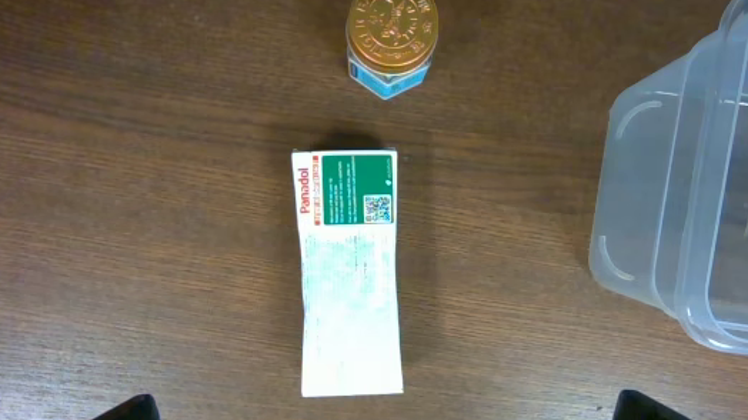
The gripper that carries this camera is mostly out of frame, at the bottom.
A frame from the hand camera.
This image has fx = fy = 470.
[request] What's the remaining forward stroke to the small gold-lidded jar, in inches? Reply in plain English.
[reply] Moving straight along its axis, the tool tip reaches the level of the small gold-lidded jar after 5.9 in.
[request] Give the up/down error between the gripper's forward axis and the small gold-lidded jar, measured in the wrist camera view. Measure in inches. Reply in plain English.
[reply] The TCP, moving up or down in the tool frame to center on the small gold-lidded jar, needs to go 2.9 in up.
